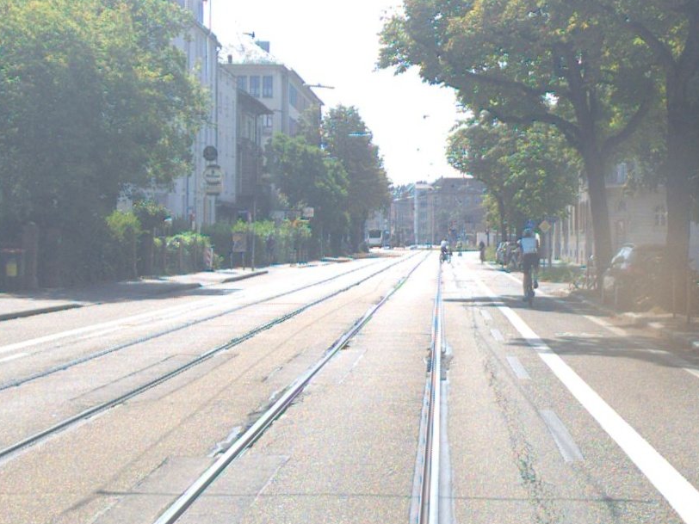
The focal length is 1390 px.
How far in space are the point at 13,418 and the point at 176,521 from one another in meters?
4.96

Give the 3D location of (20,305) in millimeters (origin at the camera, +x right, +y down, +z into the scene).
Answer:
(-7601, 970, 33232)

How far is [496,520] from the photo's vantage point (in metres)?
7.72

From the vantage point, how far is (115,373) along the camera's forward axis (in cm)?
1656

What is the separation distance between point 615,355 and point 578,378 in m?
3.57

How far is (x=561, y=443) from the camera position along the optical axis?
10.5 m

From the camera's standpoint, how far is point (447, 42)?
39.9m

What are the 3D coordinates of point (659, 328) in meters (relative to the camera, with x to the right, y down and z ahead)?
(5.49, 1.13, 24.22)

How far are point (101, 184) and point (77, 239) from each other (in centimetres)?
176

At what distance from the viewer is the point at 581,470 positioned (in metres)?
9.31

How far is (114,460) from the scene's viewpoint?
32.1ft

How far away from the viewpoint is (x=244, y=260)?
72.4 meters

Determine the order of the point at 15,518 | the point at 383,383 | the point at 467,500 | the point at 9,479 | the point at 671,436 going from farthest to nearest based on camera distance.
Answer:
the point at 383,383
the point at 671,436
the point at 9,479
the point at 467,500
the point at 15,518

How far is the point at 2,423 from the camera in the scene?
12.0 metres

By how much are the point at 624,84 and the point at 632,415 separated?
28.0m

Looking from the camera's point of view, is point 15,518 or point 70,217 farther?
point 70,217

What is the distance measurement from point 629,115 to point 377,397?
3362 cm

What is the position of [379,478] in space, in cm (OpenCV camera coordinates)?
(19, 132, 894)

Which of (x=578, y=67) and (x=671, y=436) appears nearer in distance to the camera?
(x=671, y=436)

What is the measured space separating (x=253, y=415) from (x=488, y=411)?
2116 mm

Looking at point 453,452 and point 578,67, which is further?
point 578,67

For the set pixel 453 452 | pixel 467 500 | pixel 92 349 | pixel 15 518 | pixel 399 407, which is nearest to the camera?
pixel 15 518

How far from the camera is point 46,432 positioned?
1154 cm
